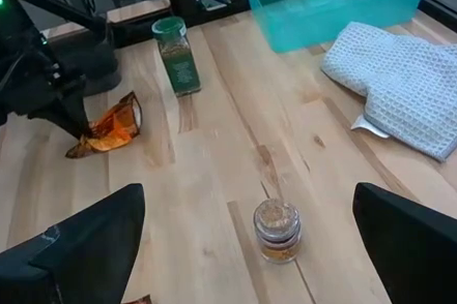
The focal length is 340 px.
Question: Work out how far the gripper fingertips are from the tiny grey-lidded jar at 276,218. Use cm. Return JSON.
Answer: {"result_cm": 18.1}

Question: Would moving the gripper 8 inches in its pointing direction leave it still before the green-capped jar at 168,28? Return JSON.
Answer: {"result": true}

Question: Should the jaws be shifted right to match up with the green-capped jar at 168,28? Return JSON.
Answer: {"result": false}

